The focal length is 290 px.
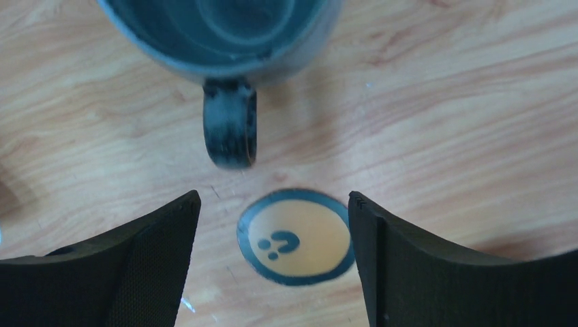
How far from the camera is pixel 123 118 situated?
19.0 centimetres

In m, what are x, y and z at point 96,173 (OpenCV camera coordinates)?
(-0.133, 0.008, 0.203)

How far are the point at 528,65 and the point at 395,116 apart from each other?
8.3cm

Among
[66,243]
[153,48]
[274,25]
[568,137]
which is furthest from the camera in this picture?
[66,243]

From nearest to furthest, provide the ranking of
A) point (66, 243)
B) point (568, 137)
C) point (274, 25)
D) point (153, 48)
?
point (153, 48), point (274, 25), point (568, 137), point (66, 243)

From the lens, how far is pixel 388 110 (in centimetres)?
18.6

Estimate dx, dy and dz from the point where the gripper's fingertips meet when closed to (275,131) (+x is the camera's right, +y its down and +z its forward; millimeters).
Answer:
(-1, -40, 42)

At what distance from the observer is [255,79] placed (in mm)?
107

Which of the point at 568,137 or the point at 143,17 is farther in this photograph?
the point at 568,137

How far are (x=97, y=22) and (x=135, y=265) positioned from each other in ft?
0.519

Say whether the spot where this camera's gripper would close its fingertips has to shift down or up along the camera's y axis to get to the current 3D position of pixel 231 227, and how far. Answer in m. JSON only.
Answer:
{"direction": "down", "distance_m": 0.029}

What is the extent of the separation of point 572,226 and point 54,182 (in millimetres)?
374

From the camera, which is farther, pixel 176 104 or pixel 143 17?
pixel 176 104

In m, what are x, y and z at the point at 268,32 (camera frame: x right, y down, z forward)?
(-0.010, -0.075, 0.168)

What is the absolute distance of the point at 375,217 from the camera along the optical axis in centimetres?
10.6

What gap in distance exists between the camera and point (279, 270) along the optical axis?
0.743 ft

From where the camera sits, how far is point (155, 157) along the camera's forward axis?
0.199 metres

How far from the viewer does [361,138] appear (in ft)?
0.631

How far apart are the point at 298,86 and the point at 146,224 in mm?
122

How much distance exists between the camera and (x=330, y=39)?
0.567 feet

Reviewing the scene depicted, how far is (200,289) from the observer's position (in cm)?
23.4

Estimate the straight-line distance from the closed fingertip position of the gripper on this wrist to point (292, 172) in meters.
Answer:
0.054

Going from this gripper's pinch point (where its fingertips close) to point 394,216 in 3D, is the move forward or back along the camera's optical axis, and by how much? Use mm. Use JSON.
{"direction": "back", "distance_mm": 43}

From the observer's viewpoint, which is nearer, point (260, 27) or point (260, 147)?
point (260, 27)

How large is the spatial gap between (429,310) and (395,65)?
14.8 centimetres

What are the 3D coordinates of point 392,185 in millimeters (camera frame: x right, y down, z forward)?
(74, 16, 203)

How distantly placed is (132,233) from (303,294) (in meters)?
0.179
